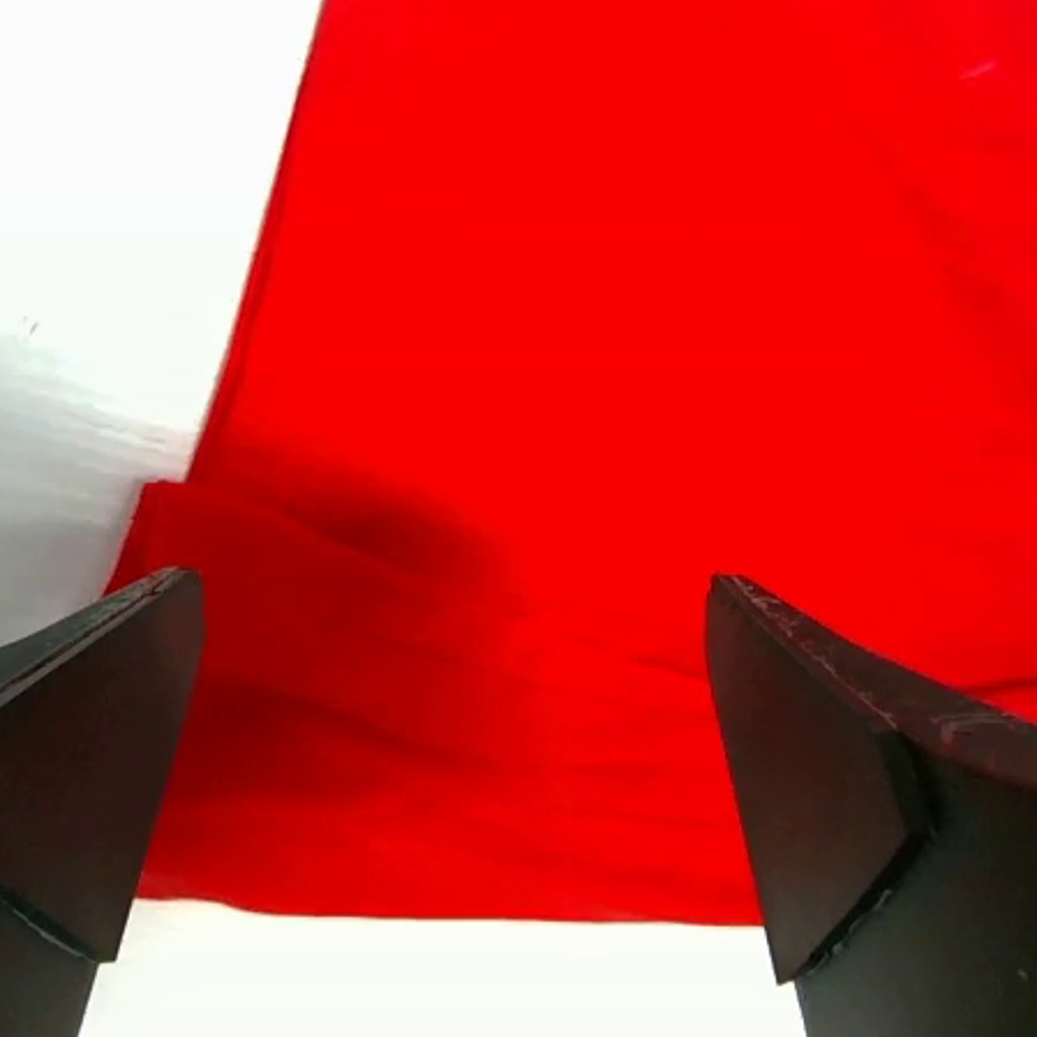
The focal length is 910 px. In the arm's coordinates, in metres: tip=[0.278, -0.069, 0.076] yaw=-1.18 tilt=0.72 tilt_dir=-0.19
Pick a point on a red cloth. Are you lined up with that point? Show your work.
Red cloth: pixel (800, 262)
Where the gripper would land if it went straight down: (331, 484)
Gap right in the image ≈ 0.130 m
Gap up in the image ≈ 0.047 m
Image right, in the arm's axes = (cos(yaw), sin(yaw)) = (cos(-1.18), sin(-1.18)) = (0.381, -0.925)
Image up, in the arm's axes = (-sin(yaw), cos(yaw)) = (0.925, 0.381)
Move = gap right * image right + gap up * image up = 0.130 * (0.381, -0.925) + 0.047 * (0.925, 0.381) = (0.093, -0.102) m
Target = tip + move = (0.278, -0.069) + (0.093, -0.102) = (0.371, -0.171) m
Length of the move = sqrt(0.093^2 + (-0.102)^2) = 0.138 m
Lined up (within 0.02 m)? 0.138 >= 0.02, so no
